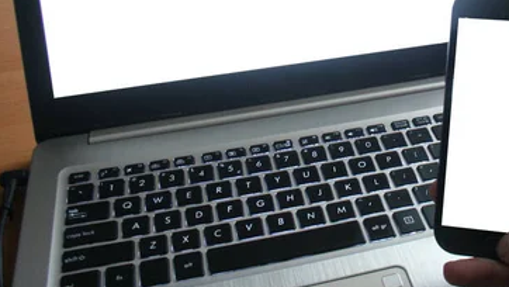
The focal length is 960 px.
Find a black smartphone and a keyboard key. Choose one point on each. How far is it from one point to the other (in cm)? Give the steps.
Black smartphone: pixel (508, 114), depth ≈ 60.8 cm
Keyboard key: pixel (284, 248), depth ≈ 59.6 cm
Gap across the image ≈ 16.2 cm
Depth gap = 60.8 − 59.6 = 1.2 cm
Distance = √(gap across the image² + depth gap²) = √(16.2² + 1.2²) = 16.2 cm
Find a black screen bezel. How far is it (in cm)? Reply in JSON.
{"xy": [245, 80], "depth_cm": 68.7}
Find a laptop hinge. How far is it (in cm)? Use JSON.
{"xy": [259, 111], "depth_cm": 69.5}
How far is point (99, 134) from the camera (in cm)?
66.6
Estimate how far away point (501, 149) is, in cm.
60.3
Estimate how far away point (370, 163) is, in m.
0.655
